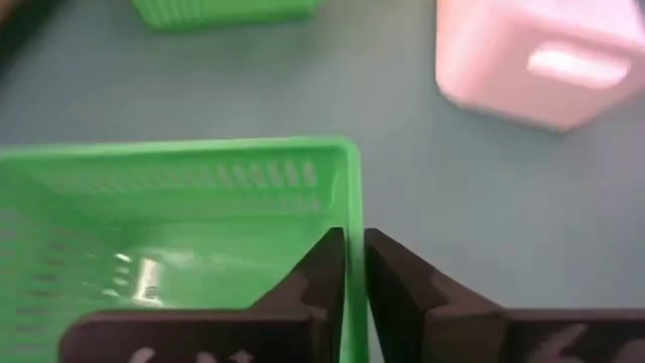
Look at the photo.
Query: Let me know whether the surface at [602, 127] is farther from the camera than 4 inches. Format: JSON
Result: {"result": true}
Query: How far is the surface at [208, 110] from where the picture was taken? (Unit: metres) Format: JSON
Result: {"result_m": 0.211}
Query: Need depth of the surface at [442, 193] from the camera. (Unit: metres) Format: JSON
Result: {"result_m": 0.213}
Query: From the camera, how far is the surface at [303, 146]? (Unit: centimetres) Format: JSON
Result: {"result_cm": 11.8}
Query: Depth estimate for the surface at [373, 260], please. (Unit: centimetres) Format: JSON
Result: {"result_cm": 8.8}
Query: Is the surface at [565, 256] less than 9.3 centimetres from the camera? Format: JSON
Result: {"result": false}
